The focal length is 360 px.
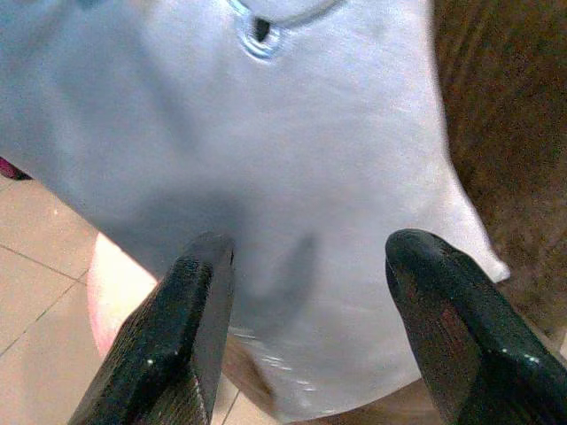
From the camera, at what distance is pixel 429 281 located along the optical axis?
77mm

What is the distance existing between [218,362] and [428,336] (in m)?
0.047

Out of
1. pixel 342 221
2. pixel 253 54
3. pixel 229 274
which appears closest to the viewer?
pixel 229 274

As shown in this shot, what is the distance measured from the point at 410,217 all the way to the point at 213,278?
13.0 cm

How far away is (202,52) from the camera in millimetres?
127

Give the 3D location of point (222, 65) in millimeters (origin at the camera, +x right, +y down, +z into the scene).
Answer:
(-22, -54, 131)

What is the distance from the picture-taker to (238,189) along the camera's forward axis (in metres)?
0.155

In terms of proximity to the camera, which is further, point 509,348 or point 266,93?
point 266,93

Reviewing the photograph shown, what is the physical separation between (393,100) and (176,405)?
135 millimetres

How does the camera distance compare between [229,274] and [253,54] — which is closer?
[229,274]

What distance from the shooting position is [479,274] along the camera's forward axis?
0.239 feet

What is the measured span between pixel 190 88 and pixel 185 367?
0.105 meters

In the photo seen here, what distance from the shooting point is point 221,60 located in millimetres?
131

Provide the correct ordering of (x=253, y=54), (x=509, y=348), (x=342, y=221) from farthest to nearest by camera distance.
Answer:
(x=342, y=221) > (x=253, y=54) > (x=509, y=348)

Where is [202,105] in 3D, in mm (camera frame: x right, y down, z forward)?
(-31, -40, 137)

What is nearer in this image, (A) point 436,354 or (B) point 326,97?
(A) point 436,354

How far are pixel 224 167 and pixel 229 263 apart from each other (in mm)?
65

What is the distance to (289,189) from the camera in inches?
6.24

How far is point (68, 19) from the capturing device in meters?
0.127

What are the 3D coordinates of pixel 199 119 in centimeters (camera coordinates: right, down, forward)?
(-3.2, -3.6, 13.9)

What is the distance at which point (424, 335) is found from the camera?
8.1 cm

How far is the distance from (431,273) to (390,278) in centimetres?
2.8

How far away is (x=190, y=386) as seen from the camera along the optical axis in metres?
0.063
